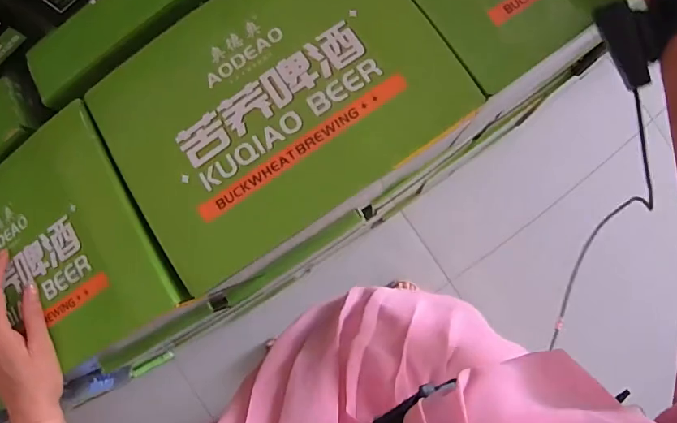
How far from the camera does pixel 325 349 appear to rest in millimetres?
386

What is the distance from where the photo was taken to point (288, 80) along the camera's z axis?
14.82 inches

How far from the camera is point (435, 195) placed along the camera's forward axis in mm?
1347

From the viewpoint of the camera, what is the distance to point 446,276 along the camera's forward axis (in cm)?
144.0

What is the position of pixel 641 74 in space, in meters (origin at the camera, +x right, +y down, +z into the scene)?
(0.234, -0.100, 0.324)

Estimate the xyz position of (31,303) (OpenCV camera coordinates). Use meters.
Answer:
(-0.267, 0.087, 0.375)

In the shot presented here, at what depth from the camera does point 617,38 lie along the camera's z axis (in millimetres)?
332

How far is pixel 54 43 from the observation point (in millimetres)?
401

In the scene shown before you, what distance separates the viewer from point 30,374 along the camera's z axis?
0.346 meters

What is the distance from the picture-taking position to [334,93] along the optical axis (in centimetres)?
37.5

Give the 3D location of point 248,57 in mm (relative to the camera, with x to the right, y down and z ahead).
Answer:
(-72, -123, 383)

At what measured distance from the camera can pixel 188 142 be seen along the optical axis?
384 millimetres
